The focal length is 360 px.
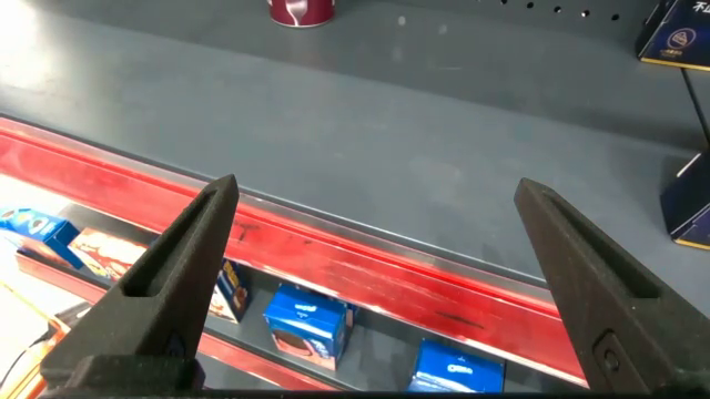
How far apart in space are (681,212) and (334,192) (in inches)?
7.49

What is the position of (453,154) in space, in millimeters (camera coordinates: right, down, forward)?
(66, -27, 233)

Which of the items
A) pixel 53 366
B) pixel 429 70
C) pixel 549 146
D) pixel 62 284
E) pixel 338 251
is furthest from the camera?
pixel 62 284

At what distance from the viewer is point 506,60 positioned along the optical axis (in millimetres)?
299

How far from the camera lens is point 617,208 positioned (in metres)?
0.21

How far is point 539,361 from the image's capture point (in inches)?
7.60

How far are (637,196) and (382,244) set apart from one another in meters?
0.16

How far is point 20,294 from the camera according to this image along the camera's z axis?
33.61 inches

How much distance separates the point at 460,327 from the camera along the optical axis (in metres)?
0.20

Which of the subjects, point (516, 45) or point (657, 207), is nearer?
point (657, 207)

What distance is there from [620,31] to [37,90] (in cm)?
47.8

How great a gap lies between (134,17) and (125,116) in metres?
0.14

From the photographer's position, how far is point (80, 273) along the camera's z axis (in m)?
0.57

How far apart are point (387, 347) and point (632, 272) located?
49.4cm

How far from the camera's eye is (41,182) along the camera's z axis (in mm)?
259

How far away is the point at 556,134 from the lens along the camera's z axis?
247 millimetres

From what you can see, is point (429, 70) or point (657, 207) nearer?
point (657, 207)

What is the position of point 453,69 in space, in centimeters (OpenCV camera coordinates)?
(8.2, -10.1, 28.9)

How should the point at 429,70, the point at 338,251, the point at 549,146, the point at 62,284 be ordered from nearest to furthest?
the point at 338,251 → the point at 549,146 → the point at 429,70 → the point at 62,284

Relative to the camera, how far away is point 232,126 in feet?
0.80

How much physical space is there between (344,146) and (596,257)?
0.17 meters

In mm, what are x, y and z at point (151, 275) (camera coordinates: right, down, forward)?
(-44, 18, 82)

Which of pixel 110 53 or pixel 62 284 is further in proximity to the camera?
pixel 62 284
